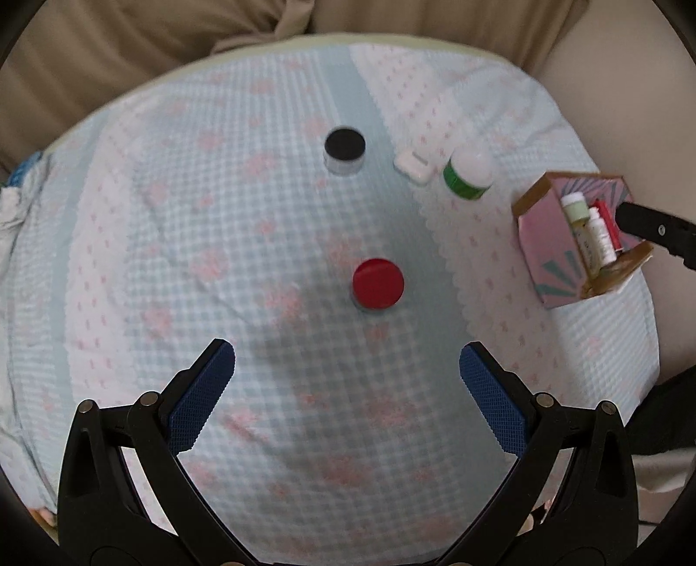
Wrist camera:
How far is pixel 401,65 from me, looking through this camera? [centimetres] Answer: 46.5 cm
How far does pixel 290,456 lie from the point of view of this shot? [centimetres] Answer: 24.1 cm
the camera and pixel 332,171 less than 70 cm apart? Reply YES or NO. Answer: YES
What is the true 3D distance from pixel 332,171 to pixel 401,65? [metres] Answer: 0.375 m
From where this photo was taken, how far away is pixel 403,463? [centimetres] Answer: 24.6 cm
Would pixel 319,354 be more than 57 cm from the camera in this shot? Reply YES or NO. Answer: NO
